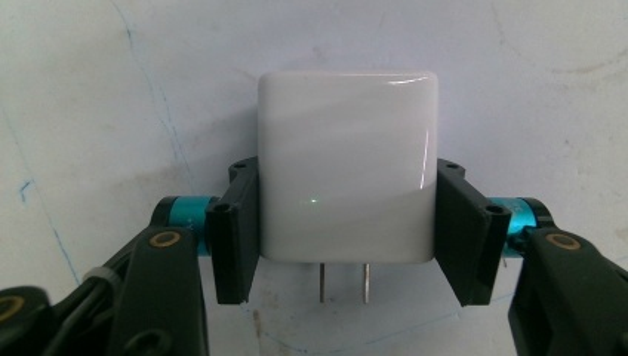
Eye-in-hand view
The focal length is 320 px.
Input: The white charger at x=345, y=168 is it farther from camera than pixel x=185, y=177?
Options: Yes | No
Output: No
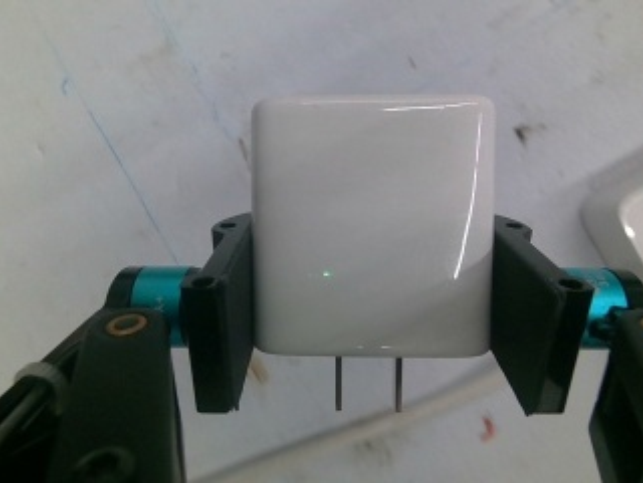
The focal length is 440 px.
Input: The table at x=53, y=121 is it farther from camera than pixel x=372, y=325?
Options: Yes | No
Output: Yes
